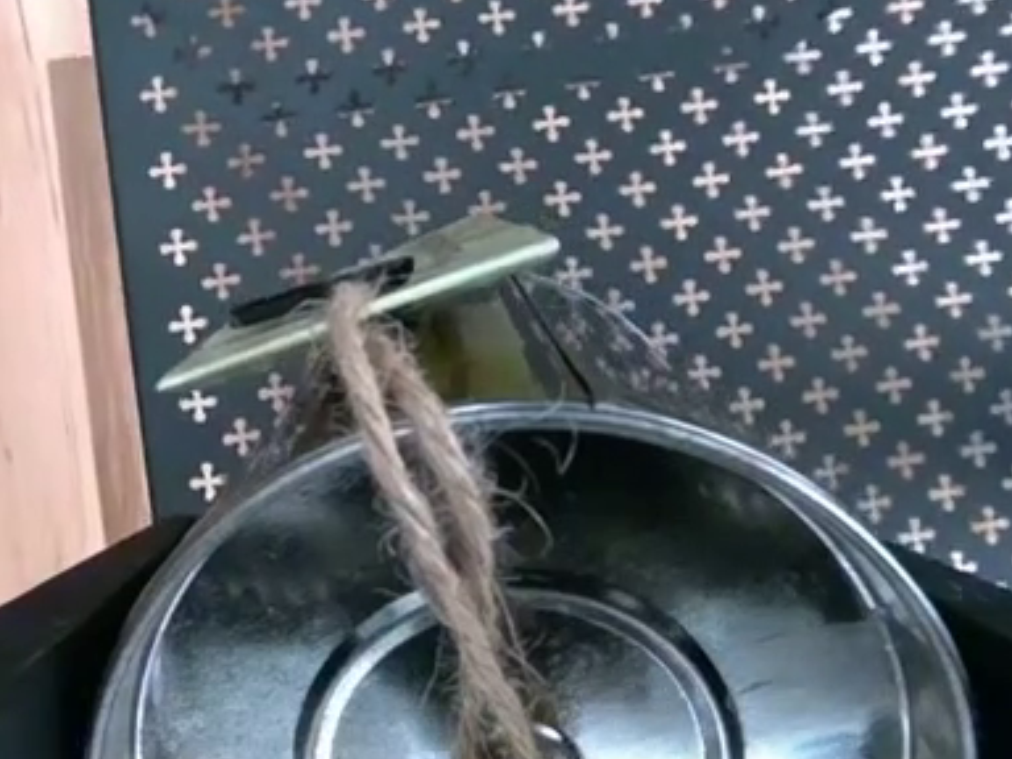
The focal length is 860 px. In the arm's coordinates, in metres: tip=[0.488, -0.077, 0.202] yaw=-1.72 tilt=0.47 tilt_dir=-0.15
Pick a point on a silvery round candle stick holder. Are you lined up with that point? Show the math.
Silvery round candle stick holder: at (246, 694)
Going straight down, the gripper lands at: (511, 548)
Gap right in the picture ≈ -0.027 m
Gap up in the picture ≈ -0.012 m
Picture right, in the arm's axes = (cos(yaw), sin(yaw)) = (cos(-1.72), sin(-1.72)) = (-0.149, -0.989)
Picture up, in the arm's axes = (-sin(yaw), cos(yaw)) = (0.989, -0.149)
Move = gap right × picture right + gap up × picture up = -0.027 × (-0.149, -0.989) + (-0.012) × (0.989, -0.149) = (-0.008, 0.028) m
Target = tip + move = (0.488, -0.077) + (-0.008, 0.028) = (0.480, -0.049) m
Distance to move = √((-0.008)² + 0.028²) = 0.029 m
Lined up (within 0.02 m)? 0.029 ≥ 0.02, so no
